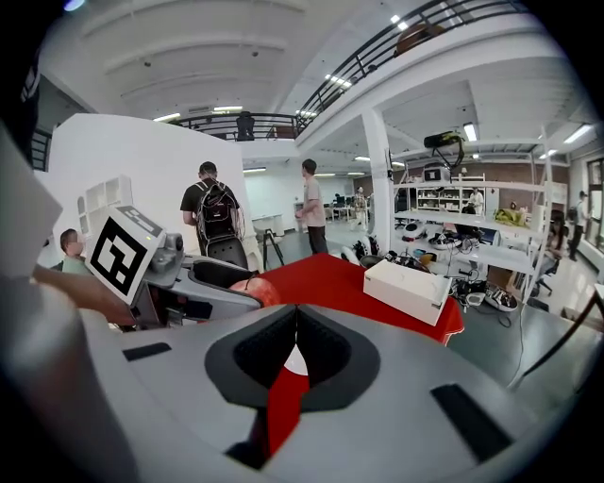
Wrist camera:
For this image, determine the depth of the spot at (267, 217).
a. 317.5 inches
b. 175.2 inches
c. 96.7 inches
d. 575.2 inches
b
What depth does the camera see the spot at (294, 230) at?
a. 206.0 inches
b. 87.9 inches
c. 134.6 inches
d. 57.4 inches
a
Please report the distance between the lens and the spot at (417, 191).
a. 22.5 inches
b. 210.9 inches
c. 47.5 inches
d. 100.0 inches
b
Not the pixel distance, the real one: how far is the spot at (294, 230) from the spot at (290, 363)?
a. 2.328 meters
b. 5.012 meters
b
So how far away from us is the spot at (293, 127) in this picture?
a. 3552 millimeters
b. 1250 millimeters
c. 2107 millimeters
a
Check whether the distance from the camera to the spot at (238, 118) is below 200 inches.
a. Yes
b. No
a
